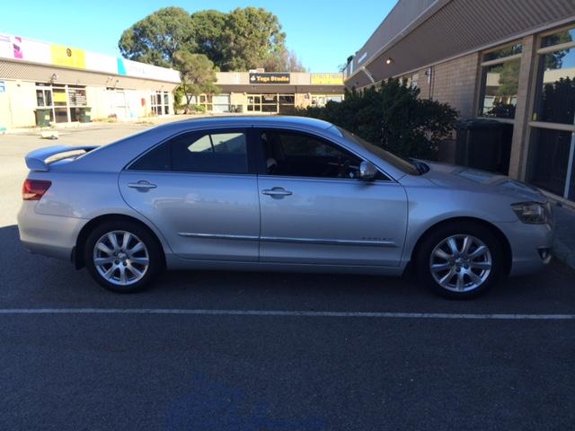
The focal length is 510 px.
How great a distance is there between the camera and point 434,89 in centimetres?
1584

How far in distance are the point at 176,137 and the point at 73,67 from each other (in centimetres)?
3253

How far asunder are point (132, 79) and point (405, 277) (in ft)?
140

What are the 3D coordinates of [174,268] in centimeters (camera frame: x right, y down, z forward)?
(-105, 49, 475)

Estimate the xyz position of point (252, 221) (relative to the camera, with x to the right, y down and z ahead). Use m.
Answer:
(-0.31, 0.05, 4.49)

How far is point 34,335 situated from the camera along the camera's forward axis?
3914 mm

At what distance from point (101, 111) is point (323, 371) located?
39.0 metres

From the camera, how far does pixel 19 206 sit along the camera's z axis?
8.66m

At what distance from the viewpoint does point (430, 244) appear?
175 inches

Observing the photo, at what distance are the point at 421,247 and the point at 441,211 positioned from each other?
0.36 m

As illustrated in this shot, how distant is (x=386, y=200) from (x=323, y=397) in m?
1.90

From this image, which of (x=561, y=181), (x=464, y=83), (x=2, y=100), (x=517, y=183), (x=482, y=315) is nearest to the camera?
(x=482, y=315)

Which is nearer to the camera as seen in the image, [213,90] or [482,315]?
[482,315]

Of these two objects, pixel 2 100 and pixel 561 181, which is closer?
pixel 561 181

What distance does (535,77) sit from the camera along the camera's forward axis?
885 cm

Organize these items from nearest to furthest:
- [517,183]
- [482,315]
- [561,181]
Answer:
[482,315] < [517,183] < [561,181]

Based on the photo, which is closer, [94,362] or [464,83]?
[94,362]

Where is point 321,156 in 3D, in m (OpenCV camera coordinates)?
(0.35, -0.62, 5.36)

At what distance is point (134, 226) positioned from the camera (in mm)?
4617

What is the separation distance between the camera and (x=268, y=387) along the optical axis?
3.21 m

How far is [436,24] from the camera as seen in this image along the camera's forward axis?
13.4 m

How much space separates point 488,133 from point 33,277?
27.8 feet

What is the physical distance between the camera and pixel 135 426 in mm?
2818
